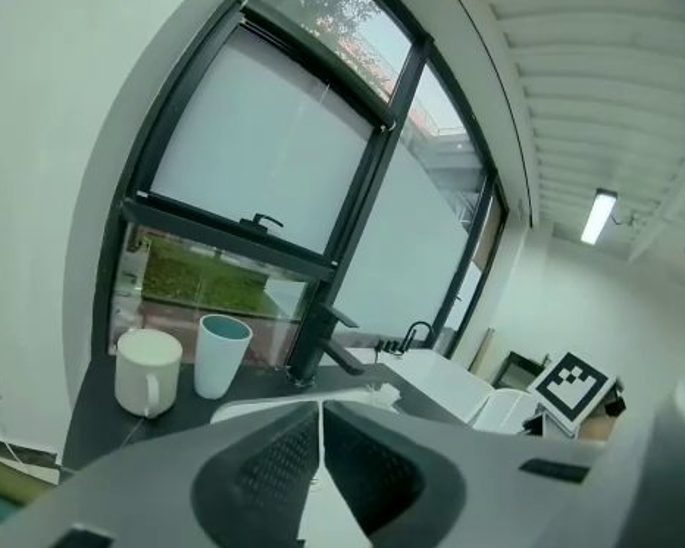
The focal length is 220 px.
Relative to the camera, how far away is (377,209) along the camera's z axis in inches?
54.88

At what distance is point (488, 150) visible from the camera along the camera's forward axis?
7.382 ft

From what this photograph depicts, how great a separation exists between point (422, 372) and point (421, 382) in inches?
9.73

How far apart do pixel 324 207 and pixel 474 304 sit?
3.313m

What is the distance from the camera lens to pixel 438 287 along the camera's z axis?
2.423 metres

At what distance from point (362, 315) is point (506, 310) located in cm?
308.1

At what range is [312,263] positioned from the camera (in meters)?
1.090

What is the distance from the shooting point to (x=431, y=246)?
201.7cm

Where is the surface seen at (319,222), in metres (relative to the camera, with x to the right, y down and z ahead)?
(-0.116, -0.269, 1.136)

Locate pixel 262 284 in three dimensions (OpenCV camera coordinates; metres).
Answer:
(-0.396, 0.048, 1.050)

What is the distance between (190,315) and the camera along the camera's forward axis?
853mm

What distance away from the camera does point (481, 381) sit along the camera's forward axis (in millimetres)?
1966

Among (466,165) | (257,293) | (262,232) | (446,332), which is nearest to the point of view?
(262,232)

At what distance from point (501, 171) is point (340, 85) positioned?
2.669 meters

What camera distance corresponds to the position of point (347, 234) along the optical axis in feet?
3.975

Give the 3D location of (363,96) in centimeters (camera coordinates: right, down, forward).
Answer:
(12.4, -92.1, 98.9)

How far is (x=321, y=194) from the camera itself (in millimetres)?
1093

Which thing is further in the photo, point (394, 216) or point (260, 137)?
point (394, 216)

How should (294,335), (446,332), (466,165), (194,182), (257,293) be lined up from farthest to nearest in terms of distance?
(446,332) → (466,165) → (294,335) → (257,293) → (194,182)

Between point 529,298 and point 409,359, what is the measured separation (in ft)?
9.236

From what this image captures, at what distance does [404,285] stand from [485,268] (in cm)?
232.9

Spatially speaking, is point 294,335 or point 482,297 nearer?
point 294,335
